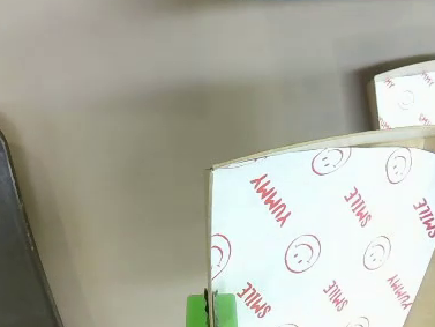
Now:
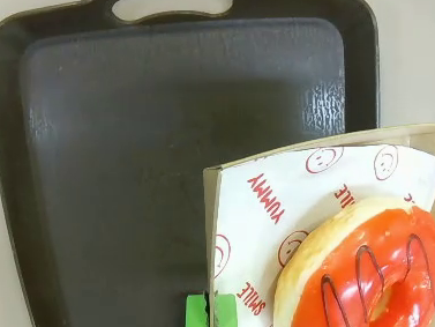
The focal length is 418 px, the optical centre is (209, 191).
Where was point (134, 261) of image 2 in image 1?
out of view
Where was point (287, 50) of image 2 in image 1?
out of view
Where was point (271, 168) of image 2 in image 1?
moved
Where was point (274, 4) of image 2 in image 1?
out of view
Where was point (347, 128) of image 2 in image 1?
[24, 235]
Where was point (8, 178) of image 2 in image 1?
out of view
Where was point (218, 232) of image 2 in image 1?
moved
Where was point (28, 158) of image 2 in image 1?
out of view
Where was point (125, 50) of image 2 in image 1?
out of view
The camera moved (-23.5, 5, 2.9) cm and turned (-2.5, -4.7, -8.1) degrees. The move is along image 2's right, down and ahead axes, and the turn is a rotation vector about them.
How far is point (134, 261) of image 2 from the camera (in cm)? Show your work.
Match in image 1: out of view, so can't triangulate
Depth ≈ 34.0 cm
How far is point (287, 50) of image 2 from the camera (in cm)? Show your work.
Match in image 1: out of view, so can't triangulate
Depth ≈ 29.2 cm
